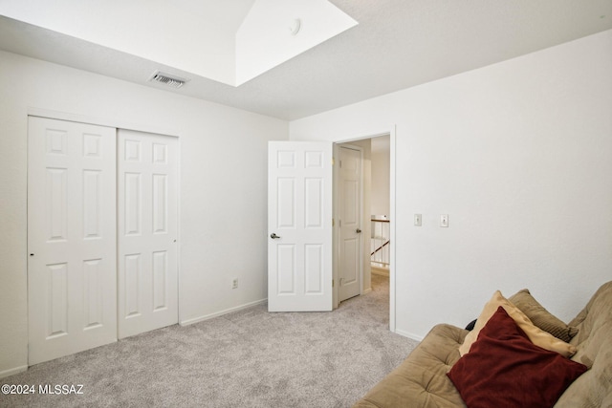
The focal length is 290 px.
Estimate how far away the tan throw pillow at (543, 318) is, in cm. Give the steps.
Endpoints: (514, 294), (571, 339)
Actual size ≈ 37.6 cm
Size in the image = √((571 - 514)² + (339 - 294)²) = 73 px
Depth = focal length · actual size / size in the image = 290 · 37.6 / 73 = 149.4 cm
